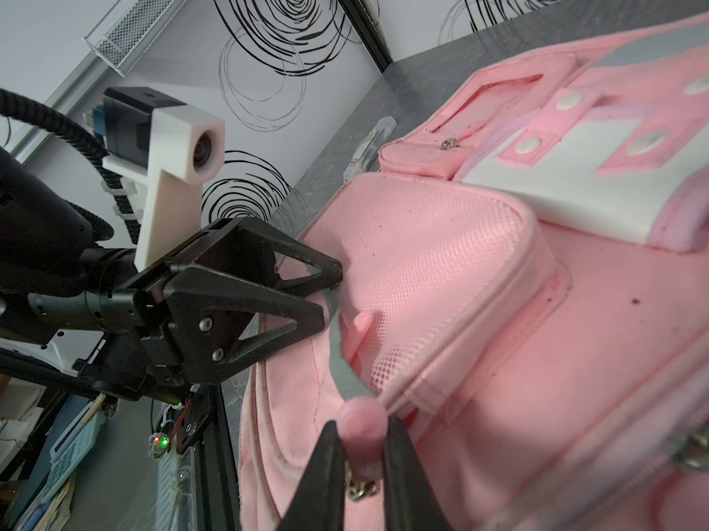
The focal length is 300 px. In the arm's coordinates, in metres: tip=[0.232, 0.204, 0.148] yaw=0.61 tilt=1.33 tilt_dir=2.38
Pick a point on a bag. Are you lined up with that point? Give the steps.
Bag: at (575, 349)
Spot straight below the gripper: (388, 446)
Error right in the image ~ 0.066 m
Error up in the image ~ 0.014 m
Image right, in the arm's axes = (cos(yaw), sin(yaw)) = (cos(0.61), sin(0.61)) = (0.820, 0.573)
Image up, in the arm's axes = (-sin(yaw), cos(yaw)) = (-0.573, 0.820)
Move = error right * image right + error up * image up = 0.066 * (0.820, 0.573) + 0.014 * (-0.573, 0.820) = (0.046, 0.049) m
New position = tip + move = (0.232, 0.204) + (0.046, 0.049) = (0.278, 0.253) m
Distance to move = sqrt(0.046**2 + 0.049**2) = 0.067 m
Lined up (within 0.02 m)? 0.067 >= 0.02, so no
